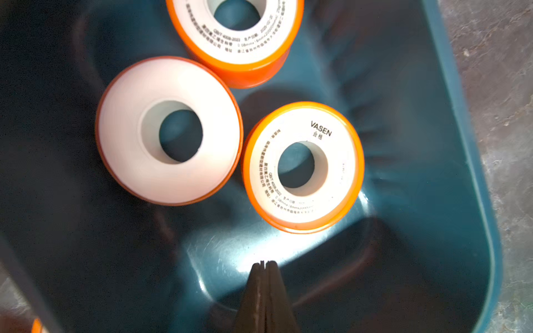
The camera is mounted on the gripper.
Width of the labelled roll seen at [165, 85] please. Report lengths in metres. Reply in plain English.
The width of the labelled roll seen at [165, 85] is 0.07 metres.
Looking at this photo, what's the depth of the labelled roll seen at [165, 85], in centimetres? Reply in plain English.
The labelled roll seen at [165, 85] lies at roughly 9 centimetres from the camera.
